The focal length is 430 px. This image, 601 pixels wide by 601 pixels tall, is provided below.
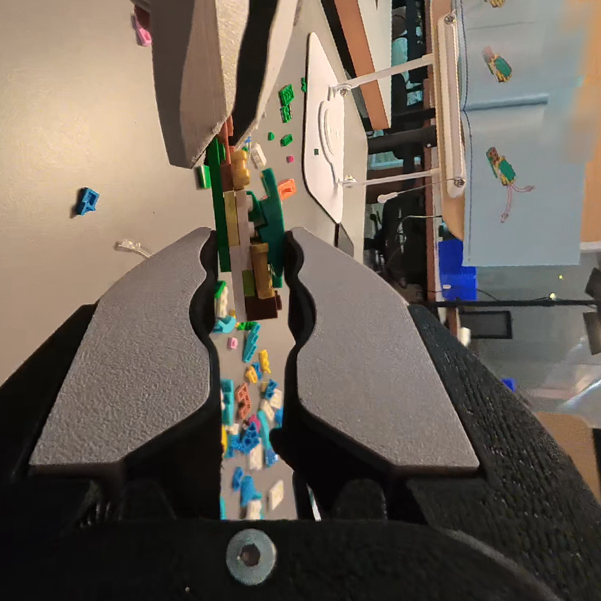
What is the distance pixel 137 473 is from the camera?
0.064 meters

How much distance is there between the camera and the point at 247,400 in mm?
355

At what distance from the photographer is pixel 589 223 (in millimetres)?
526

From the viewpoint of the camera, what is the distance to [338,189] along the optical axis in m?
0.633

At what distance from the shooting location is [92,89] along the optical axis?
20.2cm

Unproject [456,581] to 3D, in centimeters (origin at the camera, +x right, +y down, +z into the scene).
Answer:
(1.6, 3.0, 5.3)

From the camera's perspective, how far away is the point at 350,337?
0.087 meters

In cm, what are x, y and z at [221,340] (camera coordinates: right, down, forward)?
(-6.3, 2.8, 32.6)

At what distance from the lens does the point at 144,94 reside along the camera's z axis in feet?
0.788

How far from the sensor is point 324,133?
21.93 inches

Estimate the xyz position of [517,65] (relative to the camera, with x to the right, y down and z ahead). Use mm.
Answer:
(242, -270, 492)

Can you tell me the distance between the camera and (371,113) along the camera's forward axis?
796 millimetres
